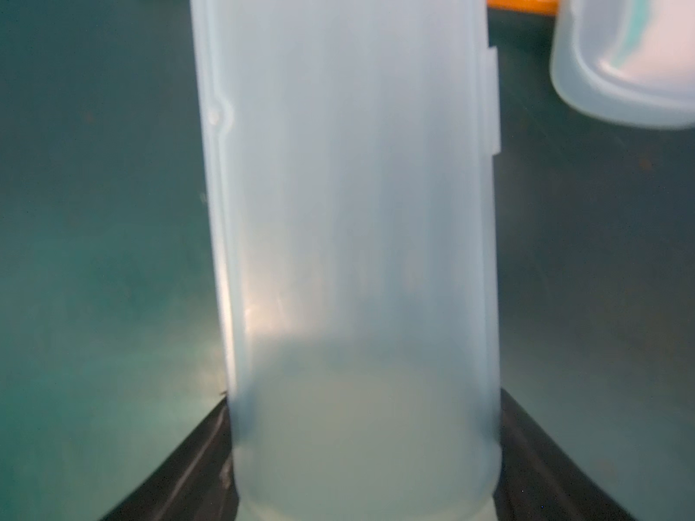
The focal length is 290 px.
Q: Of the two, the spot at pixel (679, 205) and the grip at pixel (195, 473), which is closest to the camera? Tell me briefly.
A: The grip at pixel (195, 473) is the nearer one.
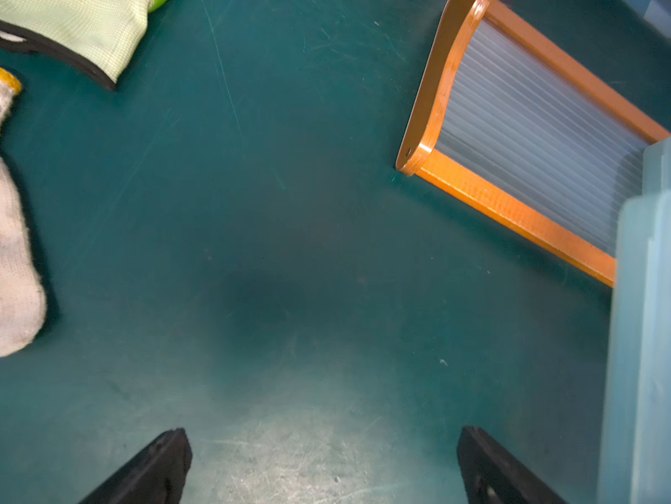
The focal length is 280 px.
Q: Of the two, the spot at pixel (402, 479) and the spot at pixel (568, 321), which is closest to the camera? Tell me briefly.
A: The spot at pixel (402, 479) is the nearer one.
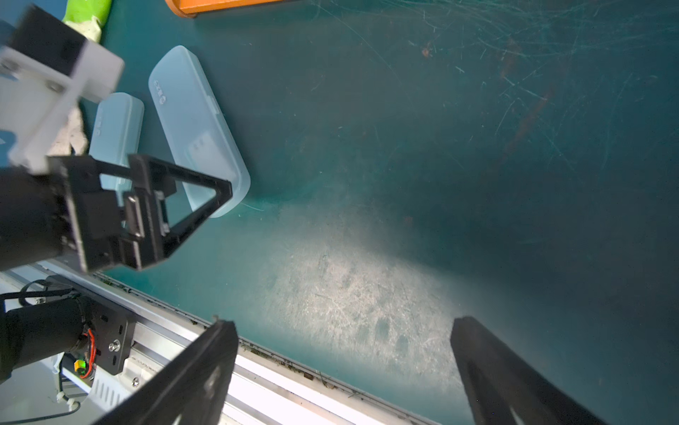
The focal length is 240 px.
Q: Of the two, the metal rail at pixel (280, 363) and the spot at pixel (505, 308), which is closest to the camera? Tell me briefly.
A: The spot at pixel (505, 308) is the nearer one.
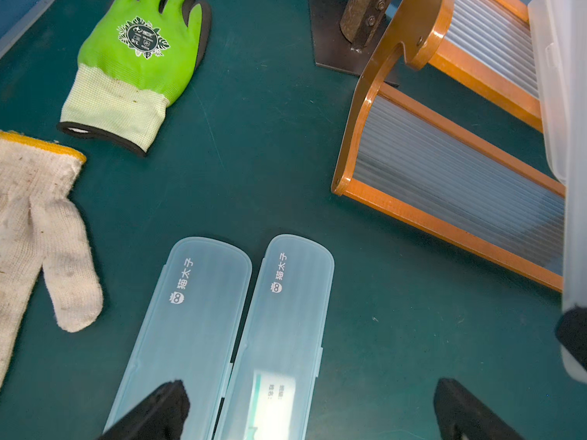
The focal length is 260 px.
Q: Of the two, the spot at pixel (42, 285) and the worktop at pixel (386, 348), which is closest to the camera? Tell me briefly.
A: The spot at pixel (42, 285) is the nearer one.
